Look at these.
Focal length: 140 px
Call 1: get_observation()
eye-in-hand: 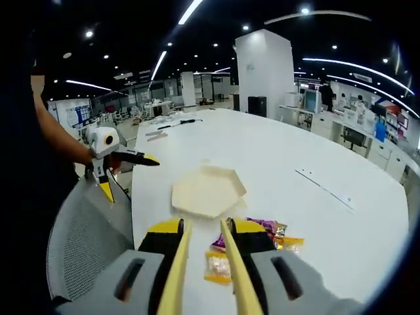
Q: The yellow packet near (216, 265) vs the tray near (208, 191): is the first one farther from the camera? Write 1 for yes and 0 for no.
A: 0
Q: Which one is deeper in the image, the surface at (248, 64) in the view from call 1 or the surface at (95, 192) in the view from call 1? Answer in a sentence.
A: Comparing how far the surface at (95, 192) in the view from call 1 and the surface at (248, 64) in the view from call 1 are from the camera, the farther is the surface at (248, 64) in the view from call 1.
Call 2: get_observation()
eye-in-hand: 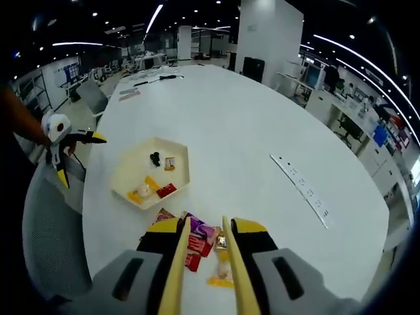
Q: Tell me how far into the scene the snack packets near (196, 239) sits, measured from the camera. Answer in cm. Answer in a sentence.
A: The z-distance from the camera to the snack packets near (196, 239) is 22.4 cm.
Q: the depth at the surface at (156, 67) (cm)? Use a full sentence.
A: The distance between the camera and the surface at (156, 67) comes out to 127.9 cm.
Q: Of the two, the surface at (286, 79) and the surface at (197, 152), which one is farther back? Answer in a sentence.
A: Between the surface at (286, 79) and the surface at (197, 152), the greater distance from the camera belongs to the surface at (286, 79).
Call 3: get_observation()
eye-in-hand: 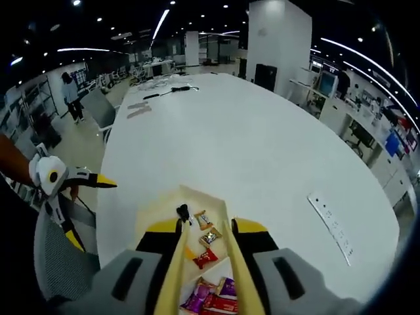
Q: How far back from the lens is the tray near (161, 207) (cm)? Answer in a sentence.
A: Looking through the camera, the tray near (161, 207) is about 30.1 cm away.
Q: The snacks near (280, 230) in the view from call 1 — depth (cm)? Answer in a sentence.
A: The camera sees the snacks near (280, 230) in the view from call 1 at a depth of 25.0 cm.
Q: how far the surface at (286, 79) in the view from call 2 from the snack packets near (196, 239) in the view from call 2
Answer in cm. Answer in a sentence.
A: The Euclidean distance from the surface at (286, 79) in the view from call 2 to the snack packets near (196, 239) in the view from call 2 measures 319.3 cm.
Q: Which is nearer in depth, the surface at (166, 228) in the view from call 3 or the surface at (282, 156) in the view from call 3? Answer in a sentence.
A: In the comparison between the surface at (166, 228) in the view from call 3 and the surface at (282, 156) in the view from call 3, the closer to the camera is the surface at (166, 228) in the view from call 3.
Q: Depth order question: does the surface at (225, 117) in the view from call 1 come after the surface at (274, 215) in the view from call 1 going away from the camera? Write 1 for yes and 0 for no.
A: 1
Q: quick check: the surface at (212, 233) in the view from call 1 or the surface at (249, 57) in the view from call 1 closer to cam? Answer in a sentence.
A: Depth-wise, of the surface at (212, 233) in the view from call 1 and the surface at (249, 57) in the view from call 1, the nearer is the surface at (212, 233) in the view from call 1.
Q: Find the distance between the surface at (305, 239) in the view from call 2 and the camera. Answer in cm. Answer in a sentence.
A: The distance between the camera and the surface at (305, 239) in the view from call 2 comes out to 22.1 cm.
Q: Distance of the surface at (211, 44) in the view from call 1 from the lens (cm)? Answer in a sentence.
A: From the lens, the surface at (211, 44) in the view from call 1 is about 315.4 cm away.
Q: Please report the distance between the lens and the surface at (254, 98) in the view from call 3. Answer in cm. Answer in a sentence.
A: As far as I can tell, the surface at (254, 98) in the view from call 3 is 82.1 cm from the camera.
